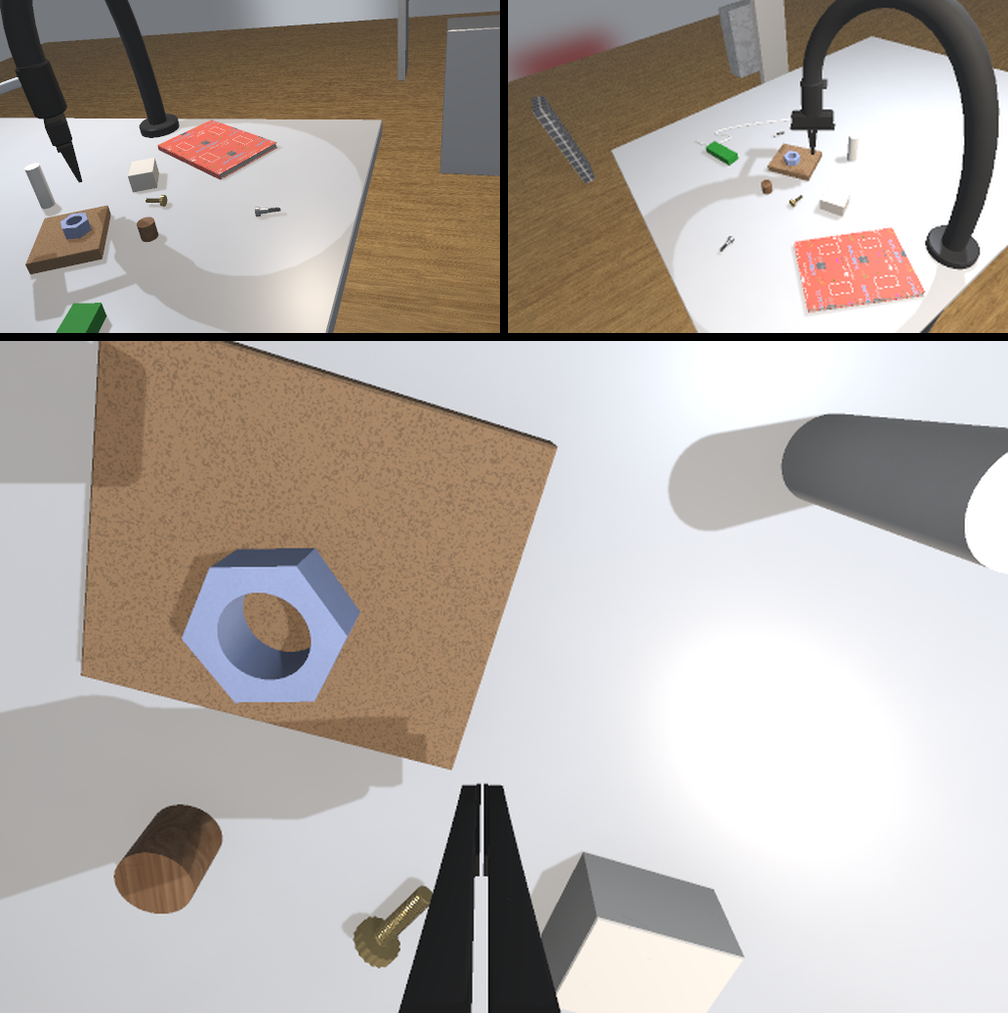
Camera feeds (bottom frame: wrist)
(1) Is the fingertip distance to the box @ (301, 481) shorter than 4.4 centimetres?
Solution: No.
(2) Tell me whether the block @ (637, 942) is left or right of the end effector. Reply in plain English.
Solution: Right, that's it.
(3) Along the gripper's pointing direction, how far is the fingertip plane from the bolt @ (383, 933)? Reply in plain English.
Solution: About 6.3 centimetres, forward only.
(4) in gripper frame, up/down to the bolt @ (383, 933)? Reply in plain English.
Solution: Shift 10.4 centimetres down to line up.
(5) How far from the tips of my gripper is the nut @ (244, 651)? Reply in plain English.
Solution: 8.2 centimetres in a straight line.
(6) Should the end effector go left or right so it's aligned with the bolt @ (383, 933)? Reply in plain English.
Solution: My answer: left.
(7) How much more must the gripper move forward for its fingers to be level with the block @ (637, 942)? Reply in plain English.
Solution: Something like 4.1 centimetres.
